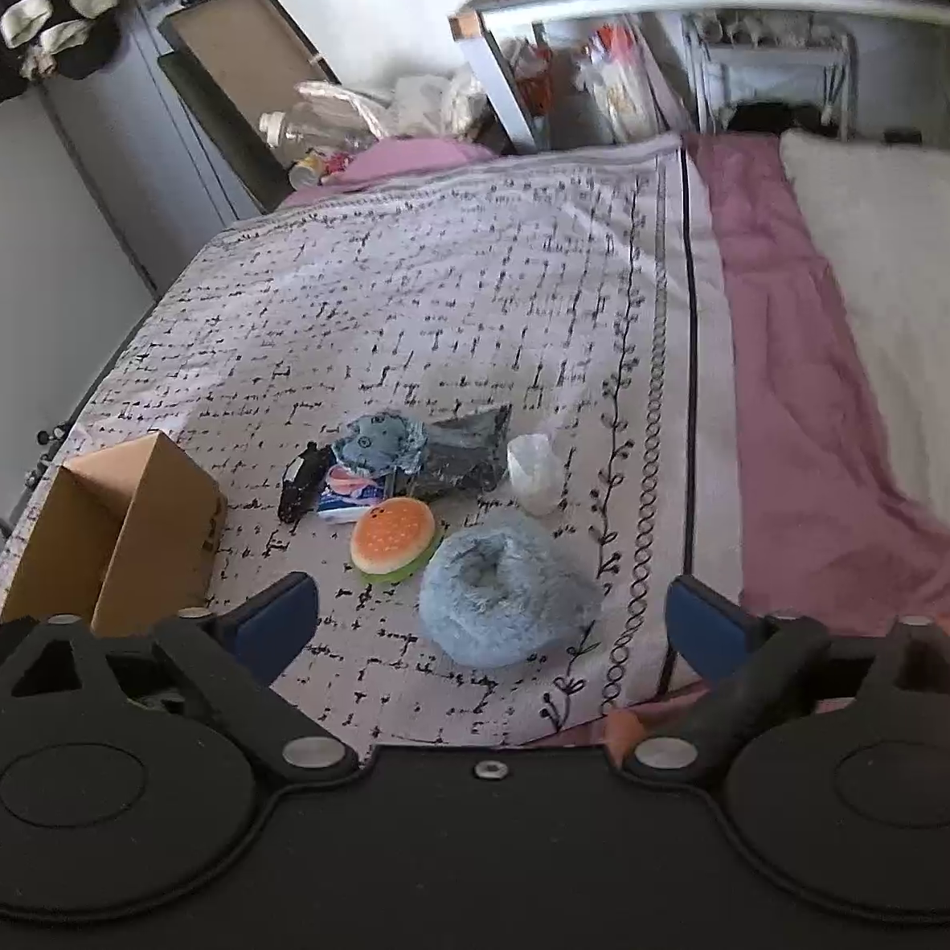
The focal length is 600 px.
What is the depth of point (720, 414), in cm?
41.2
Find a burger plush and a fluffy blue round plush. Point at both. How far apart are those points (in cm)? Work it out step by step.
Burger plush: at (392, 537), depth: about 37.3 cm
Fluffy blue round plush: at (503, 597), depth: about 29.8 cm
Difference in the image plane: about 7.1 cm
Depth difference = 37.3 - 29.8 = 7.5 cm
Distance = sqrt(difference in the image plane^2 + depth difference^2) = sqrt(7.1^2 + 7.5^2) = 10.3 cm
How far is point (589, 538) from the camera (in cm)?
37.6
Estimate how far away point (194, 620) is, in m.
0.086
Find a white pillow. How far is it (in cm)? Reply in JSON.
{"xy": [941, 292], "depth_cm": 43.7}
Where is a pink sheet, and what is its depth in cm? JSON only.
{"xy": [796, 388], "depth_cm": 38.1}
